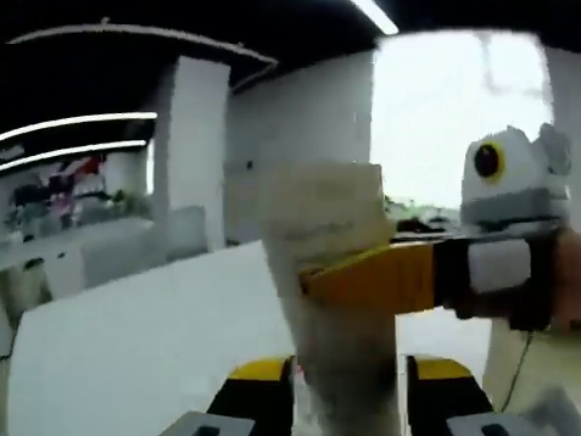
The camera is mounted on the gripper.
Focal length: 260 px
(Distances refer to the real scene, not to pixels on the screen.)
Distance, the point at 423,29 to the point at 355,390? Answer: Approx. 2.84 meters.
Which of the point at 257,143 or the point at 213,129 is the shorter distance from the camera? Answer: The point at 213,129.
Which of the point at 423,29 and the point at 261,119 is at the greater distance from the camera? Answer: The point at 261,119.
Which one is more distant from the lens: the point at 434,143 or the point at 355,390? Answer: The point at 434,143.
Camera-to-point at 331,313 range? Answer: Approx. 0.09 meters.
From the point at 331,313, how far is the point at 213,129? Answer: Approx. 2.94 meters.
